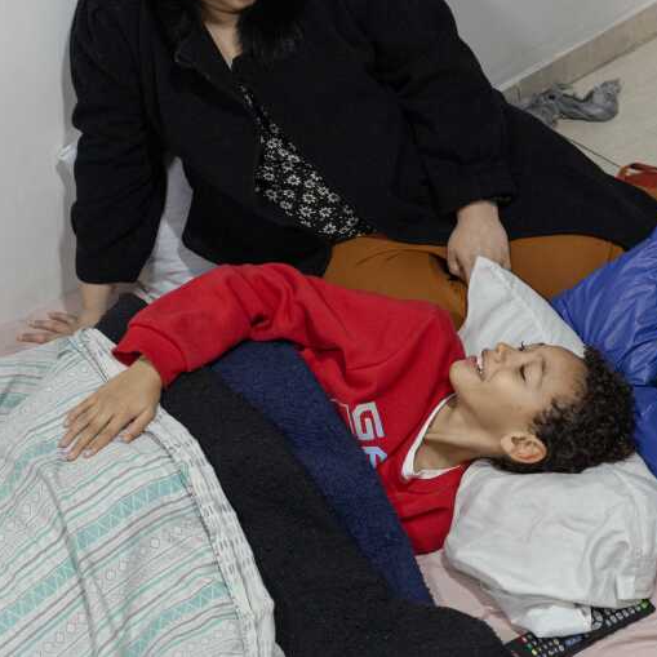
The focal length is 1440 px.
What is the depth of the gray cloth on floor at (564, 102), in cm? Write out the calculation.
Opposite edges: (518, 104), (620, 93)
True span ≈ 21.3 cm
Apparent span = √((620 − 518)² + (104 − 93)²) = 103 px
Distance = focal length × true span / apparent span = 1440 × 21.3 / 103 = 297.8 cm
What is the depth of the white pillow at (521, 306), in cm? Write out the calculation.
Opposite edges: (459, 337), (579, 337)
True span ≈ 18.2 cm
Apparent span = 579 − 459 = 120 px
Distance = focal length × true span / apparent span = 1440 × 18.2 / 120 = 218.4 cm
